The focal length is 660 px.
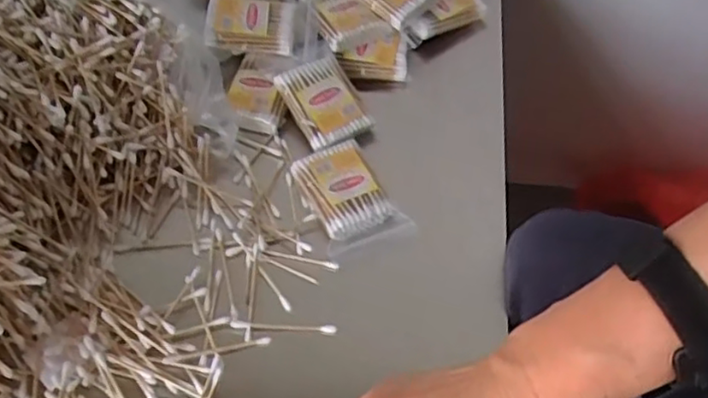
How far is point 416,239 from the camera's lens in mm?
486

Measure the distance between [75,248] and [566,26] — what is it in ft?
1.990

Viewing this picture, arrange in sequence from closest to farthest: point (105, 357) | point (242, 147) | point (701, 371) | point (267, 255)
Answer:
point (701, 371), point (105, 357), point (267, 255), point (242, 147)

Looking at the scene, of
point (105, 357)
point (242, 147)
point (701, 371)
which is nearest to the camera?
point (701, 371)

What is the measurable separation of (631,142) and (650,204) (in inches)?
4.61

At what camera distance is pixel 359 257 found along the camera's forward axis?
47.6 cm

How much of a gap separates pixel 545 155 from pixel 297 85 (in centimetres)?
56.3

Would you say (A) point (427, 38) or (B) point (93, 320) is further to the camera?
(A) point (427, 38)

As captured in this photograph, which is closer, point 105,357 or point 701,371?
point 701,371

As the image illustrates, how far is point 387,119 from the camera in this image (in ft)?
1.824

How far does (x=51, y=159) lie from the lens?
0.488m

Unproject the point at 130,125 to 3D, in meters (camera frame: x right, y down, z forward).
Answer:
(-0.172, -0.056, 0.511)

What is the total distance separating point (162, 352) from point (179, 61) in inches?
8.87

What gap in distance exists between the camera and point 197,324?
46.1 cm

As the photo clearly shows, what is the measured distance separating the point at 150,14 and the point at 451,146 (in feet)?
0.863

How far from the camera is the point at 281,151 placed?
1.740 feet

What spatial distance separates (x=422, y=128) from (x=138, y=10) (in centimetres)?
24.6

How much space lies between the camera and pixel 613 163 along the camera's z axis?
0.967 meters

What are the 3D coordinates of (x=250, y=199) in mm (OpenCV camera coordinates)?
(-79, 0, 506)

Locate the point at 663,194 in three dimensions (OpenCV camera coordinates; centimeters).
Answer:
(38.8, -0.6, 83.0)

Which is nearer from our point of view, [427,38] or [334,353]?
[334,353]

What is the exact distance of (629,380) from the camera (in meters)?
0.282

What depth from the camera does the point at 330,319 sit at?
0.457 m
